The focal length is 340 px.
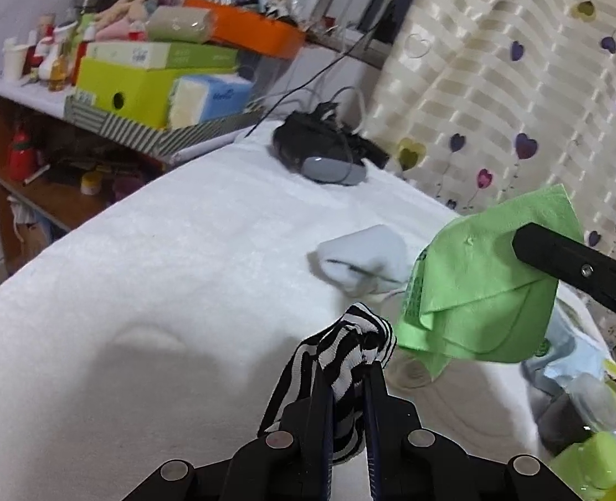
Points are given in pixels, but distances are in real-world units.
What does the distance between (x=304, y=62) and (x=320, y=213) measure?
0.576 m

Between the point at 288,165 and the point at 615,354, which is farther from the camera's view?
the point at 615,354

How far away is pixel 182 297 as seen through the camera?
22.2 cm

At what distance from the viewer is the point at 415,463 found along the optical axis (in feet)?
0.216

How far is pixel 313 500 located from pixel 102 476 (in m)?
0.122

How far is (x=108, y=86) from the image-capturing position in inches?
14.97

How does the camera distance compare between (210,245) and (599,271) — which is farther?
(210,245)

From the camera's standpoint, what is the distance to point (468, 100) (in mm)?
635

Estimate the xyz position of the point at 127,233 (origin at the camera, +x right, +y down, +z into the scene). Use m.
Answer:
(-0.148, -0.016, 0.251)

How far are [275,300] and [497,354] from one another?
0.161 metres

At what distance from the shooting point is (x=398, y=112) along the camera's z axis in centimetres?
65.2

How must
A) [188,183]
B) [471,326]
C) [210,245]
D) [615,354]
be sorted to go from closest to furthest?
[471,326]
[210,245]
[188,183]
[615,354]

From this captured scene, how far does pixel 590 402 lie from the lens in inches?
7.59

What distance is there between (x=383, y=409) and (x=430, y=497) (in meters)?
0.033

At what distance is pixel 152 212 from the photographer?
285mm

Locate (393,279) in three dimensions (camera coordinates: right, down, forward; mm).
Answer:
(74, 25, 289)

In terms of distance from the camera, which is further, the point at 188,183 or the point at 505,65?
the point at 505,65

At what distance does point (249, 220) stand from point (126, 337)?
177 millimetres

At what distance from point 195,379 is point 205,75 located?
45.1 cm

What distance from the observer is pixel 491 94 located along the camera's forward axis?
622 millimetres

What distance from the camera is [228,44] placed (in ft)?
2.047

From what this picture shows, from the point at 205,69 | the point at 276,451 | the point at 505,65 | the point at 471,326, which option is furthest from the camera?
the point at 505,65

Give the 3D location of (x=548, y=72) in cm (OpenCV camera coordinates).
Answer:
(55.0, -44.6, 58.2)
